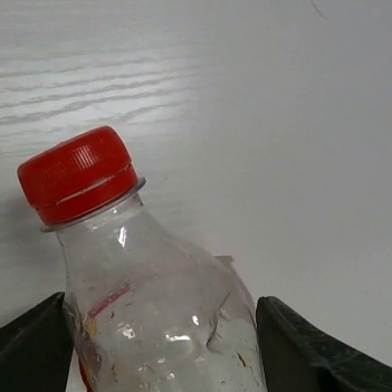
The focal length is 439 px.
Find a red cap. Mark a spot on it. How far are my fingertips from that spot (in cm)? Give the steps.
Where the fingertips would meet: pixel (166, 304), depth ≈ 14.9 cm
Red cap: pixel (77, 175), depth ≈ 11.5 cm
Ahead = object depth − fingertip depth = 11.5 − 14.9 = -3.4 cm
Right of the fingertips ≈ -2.2 cm
Down from the fingertips ≈ -3.7 cm
Total distance = √(ahead² + right² + down²) = √((-3.4)² + (-2.2)² + (-3.7)²) = 5.5 cm
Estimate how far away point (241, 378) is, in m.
0.144
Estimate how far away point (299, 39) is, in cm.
21.2
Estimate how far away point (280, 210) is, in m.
0.214
